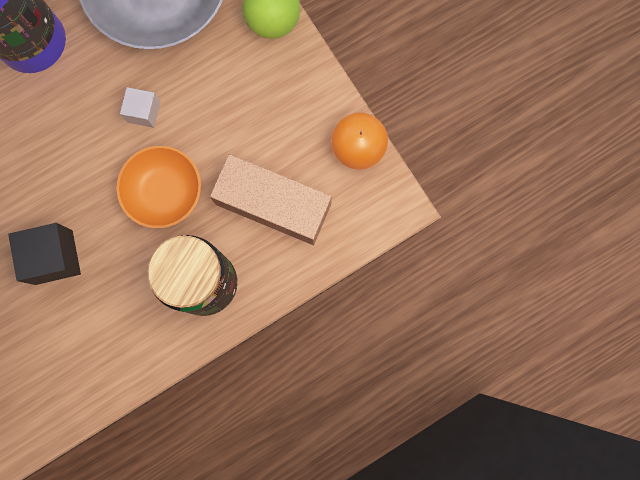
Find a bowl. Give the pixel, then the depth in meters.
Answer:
[158, 186], 0.905 meters

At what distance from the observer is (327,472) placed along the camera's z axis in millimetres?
1453

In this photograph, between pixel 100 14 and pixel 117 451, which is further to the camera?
pixel 117 451

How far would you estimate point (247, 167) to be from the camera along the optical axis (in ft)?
2.818

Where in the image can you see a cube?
(140, 107)

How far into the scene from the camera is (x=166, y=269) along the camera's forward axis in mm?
751

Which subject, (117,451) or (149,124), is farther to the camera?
(117,451)

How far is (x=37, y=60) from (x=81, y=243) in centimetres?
23.1

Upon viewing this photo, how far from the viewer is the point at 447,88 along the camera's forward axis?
5.133 feet

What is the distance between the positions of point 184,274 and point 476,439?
1.970ft

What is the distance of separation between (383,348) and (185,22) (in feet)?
2.627

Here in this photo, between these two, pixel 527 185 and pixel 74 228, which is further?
pixel 527 185

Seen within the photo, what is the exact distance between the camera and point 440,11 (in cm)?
158.9

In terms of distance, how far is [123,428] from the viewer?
1.467 m

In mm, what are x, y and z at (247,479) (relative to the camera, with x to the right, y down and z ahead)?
(-143, 472, 1452)

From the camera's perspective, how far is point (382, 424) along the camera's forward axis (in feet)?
4.810

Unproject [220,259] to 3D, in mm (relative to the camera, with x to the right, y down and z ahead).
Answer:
(-104, 20, 771)

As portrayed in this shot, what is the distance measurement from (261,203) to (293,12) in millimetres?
237

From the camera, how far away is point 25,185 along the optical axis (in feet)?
2.986
